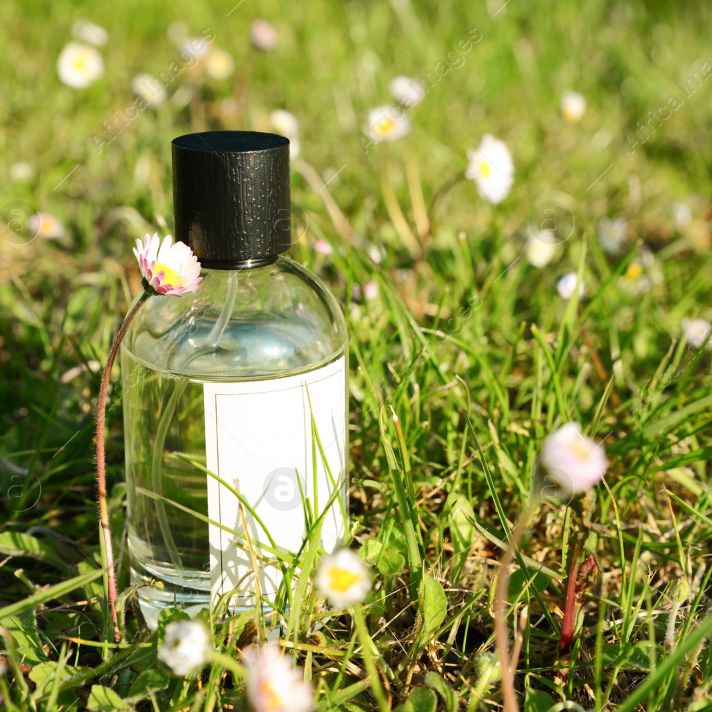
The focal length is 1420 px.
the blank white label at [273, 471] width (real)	3.4 centimetres
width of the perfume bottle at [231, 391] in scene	5.3 centimetres
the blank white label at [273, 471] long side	5.8 centimetres
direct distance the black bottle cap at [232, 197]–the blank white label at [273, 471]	6.6 centimetres
